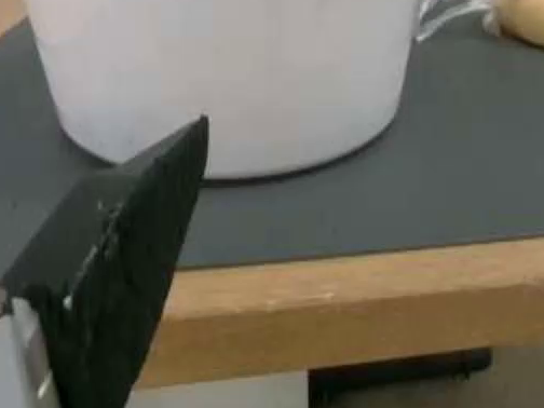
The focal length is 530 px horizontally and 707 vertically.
Give the depth of the surface at 420,81 relative to the camera. (in cm) Digits only.
34.5
Depth reading at the bowl at 218,9, in cm? Digits only.
20.0
Compare the surface at 337,386 with the surface at 304,86: which one is closer to the camera?
surface at 304,86
The surface at 150,136 — depth, in cm? Digits only.
23.2
Distance of the surface at 8,175 from the lens, in cm? Digits only.
25.8
